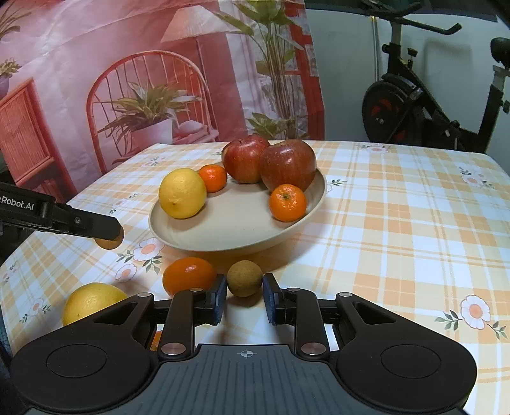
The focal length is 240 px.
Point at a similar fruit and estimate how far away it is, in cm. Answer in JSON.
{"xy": [287, 199], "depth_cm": 21.2}
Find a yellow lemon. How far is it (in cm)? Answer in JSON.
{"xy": [183, 193], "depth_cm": 24.0}
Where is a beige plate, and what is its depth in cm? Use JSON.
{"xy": [236, 222], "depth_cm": 24.5}
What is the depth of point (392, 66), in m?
0.82
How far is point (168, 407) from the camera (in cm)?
3.6
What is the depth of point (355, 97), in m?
1.22
